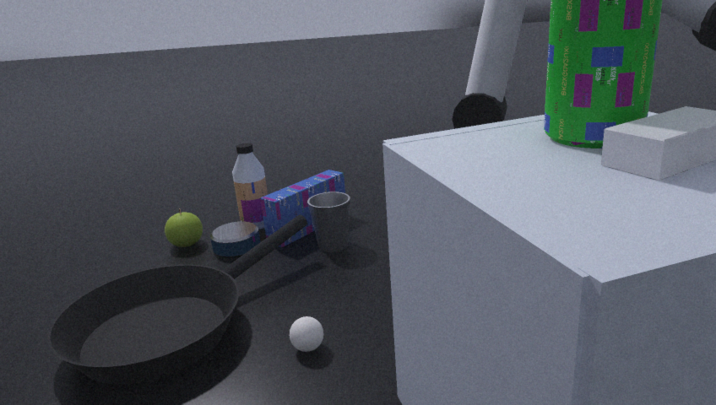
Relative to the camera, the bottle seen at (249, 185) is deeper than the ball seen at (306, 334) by 35.3 centimetres.
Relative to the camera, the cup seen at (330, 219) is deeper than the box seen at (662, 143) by 55.3 centimetres.
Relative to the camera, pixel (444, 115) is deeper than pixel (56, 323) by 111.6 centimetres.
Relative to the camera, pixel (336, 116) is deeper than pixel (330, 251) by 98.8 centimetres.
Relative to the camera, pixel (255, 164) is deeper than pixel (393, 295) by 47.3 centimetres.
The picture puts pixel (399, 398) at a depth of 58.4 centimetres.
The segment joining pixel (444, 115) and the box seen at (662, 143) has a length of 149.8 centimetres.
